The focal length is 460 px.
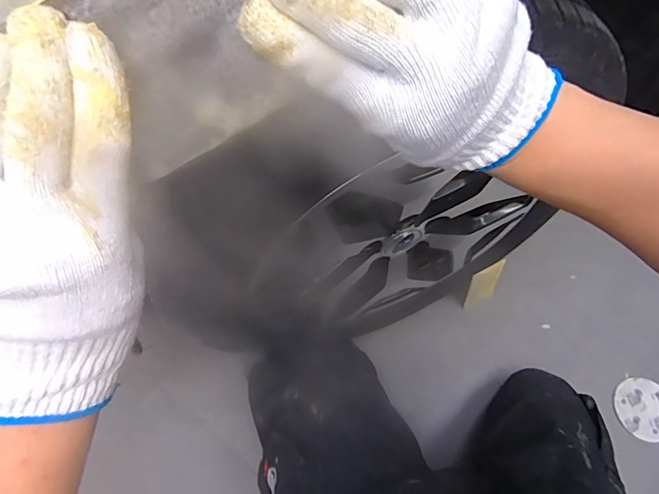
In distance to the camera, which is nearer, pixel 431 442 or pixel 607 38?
pixel 607 38

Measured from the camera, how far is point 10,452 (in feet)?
0.739

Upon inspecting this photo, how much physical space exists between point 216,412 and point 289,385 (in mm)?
300

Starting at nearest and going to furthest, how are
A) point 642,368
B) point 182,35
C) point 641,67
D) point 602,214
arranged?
point 182,35, point 602,214, point 641,67, point 642,368

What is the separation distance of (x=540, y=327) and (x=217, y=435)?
688 millimetres

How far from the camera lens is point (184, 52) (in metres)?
0.222

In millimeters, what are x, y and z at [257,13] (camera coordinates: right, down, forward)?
(-31, -101, 205)

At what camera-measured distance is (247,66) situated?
22.8cm

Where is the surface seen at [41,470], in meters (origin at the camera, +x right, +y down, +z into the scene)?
(-0.144, 0.112, 0.234)

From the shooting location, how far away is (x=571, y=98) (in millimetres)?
252

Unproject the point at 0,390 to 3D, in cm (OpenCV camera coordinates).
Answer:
(-15.5, 6.8, 22.3)

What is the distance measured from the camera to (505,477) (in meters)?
0.567

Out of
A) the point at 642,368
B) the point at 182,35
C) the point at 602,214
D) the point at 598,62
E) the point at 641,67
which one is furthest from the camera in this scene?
the point at 642,368

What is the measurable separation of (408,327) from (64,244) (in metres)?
0.874

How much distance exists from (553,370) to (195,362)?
0.734 m

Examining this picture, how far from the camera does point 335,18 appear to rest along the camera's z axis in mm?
190

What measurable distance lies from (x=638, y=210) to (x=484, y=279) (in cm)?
70.3

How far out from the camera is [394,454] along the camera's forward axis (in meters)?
0.590

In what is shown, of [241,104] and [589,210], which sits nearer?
[241,104]

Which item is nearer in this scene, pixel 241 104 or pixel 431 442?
pixel 241 104

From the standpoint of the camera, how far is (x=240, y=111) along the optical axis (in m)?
0.236

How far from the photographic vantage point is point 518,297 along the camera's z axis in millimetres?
961

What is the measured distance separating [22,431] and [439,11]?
268mm
